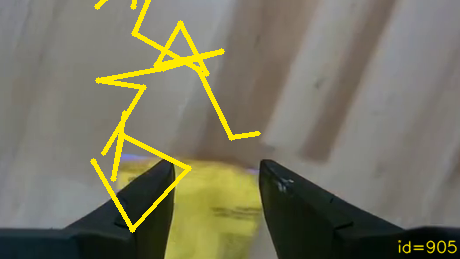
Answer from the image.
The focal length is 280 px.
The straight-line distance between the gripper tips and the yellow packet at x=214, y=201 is 3.1 cm.
